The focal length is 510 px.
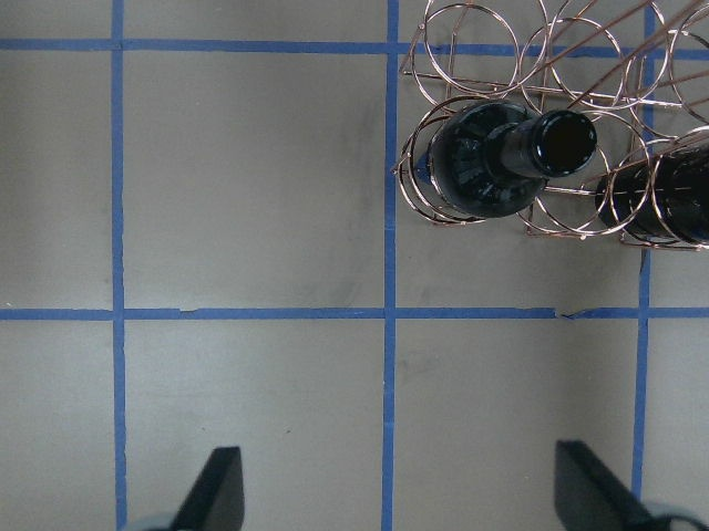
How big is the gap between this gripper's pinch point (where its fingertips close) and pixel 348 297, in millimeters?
309

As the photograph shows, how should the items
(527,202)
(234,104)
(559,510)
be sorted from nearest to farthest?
1. (559,510)
2. (527,202)
3. (234,104)

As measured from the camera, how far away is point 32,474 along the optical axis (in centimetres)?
46.2

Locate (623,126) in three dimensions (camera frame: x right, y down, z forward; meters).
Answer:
(0.239, -0.124, 0.466)

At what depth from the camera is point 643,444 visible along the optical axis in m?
0.484

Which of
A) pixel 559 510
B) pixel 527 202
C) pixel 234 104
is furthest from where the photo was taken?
pixel 234 104

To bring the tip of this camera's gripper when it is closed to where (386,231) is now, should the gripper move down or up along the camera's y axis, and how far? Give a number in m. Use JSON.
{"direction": "up", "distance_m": 0.088}

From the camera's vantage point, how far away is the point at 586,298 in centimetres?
47.5

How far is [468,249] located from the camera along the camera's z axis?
0.469m

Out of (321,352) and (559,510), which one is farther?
(321,352)

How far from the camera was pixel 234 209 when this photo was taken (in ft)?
1.505

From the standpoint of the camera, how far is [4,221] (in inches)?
17.75

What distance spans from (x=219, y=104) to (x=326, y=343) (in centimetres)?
23.4

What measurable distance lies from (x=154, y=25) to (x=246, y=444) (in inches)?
15.09

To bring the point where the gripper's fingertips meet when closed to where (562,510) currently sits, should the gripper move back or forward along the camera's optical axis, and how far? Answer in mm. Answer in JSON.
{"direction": "back", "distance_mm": 19}

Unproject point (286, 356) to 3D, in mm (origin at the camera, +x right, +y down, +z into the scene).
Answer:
(-68, 86, 467)

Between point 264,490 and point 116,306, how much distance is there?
21.5cm

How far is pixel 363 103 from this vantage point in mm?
459

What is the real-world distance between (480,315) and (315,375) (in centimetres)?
16.1

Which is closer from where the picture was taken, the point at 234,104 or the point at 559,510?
the point at 559,510

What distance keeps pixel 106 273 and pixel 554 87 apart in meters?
0.436

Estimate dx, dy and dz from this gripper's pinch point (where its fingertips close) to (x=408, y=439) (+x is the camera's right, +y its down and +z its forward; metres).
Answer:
(0.033, 0.105, 0.315)

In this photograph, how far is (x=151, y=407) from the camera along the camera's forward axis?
464mm

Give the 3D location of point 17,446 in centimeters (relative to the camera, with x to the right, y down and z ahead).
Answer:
(-31.2, 16.7, 46.0)

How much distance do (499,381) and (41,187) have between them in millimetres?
448

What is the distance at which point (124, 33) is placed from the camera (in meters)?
0.448

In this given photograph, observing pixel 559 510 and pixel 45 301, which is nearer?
pixel 559 510
